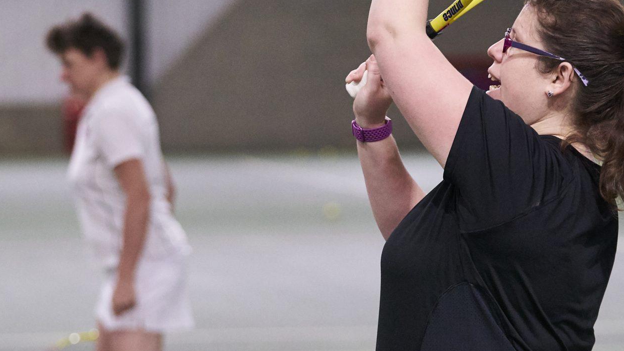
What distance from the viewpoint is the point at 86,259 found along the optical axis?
2525 centimetres

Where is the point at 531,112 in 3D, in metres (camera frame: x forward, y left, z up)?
(4.28, -0.33, 0.09)

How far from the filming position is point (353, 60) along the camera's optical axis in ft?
196

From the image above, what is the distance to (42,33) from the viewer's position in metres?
56.5

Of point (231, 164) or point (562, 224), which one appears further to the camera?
point (231, 164)

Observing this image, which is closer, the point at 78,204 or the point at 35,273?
the point at 78,204

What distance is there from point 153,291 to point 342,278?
12906mm

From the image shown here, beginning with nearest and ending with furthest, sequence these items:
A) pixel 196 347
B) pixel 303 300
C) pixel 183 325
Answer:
pixel 183 325 → pixel 196 347 → pixel 303 300

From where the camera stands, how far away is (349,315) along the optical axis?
18982 millimetres

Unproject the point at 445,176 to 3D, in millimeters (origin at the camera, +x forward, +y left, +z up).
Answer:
(3937, -183, -1)

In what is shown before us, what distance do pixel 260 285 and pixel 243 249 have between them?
4399mm

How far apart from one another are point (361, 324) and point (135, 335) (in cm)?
879

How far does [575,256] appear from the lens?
410cm

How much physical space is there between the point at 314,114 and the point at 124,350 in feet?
166

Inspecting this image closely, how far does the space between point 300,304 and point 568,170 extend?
16.0 m

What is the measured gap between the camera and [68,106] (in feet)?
182

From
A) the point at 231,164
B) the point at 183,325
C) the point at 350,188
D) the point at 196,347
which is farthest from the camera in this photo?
the point at 231,164

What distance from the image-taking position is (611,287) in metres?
21.2

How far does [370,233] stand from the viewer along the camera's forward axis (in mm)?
28679

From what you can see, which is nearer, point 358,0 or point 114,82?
point 114,82

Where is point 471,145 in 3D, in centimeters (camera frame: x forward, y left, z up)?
(386, -21, 4)

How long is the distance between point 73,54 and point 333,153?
48192 millimetres

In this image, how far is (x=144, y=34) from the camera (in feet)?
193
